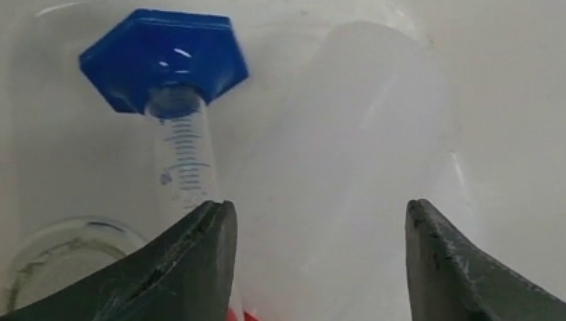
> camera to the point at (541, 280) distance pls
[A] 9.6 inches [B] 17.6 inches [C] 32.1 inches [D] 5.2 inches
A
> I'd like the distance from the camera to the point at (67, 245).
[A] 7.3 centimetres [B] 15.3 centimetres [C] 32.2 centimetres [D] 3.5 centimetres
B
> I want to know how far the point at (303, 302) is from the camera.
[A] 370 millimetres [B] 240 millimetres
B
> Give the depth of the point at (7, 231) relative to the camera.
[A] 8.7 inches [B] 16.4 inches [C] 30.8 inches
A
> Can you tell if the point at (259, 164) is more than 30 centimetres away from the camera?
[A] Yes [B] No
B
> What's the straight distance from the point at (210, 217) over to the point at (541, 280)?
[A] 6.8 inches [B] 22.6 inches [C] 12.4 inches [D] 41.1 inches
A
